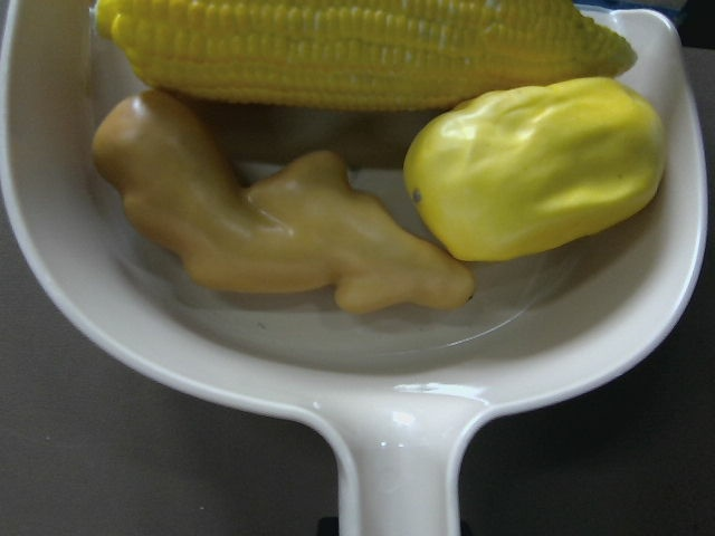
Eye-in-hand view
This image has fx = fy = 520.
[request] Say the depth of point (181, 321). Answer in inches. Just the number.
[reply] 6.6
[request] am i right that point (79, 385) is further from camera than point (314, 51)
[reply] Yes.
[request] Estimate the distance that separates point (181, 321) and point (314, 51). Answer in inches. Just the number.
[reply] 3.6
